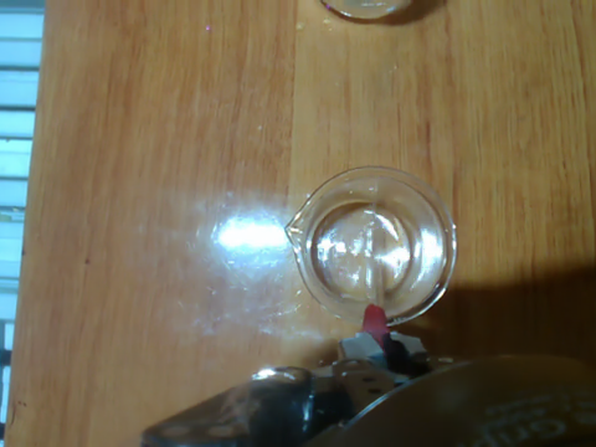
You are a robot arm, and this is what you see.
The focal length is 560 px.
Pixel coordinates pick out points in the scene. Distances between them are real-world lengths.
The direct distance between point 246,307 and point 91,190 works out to 0.12 meters.
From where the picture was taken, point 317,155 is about 0.35 meters away.
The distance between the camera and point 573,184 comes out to 0.34 meters.
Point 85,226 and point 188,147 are 0.08 meters apart.
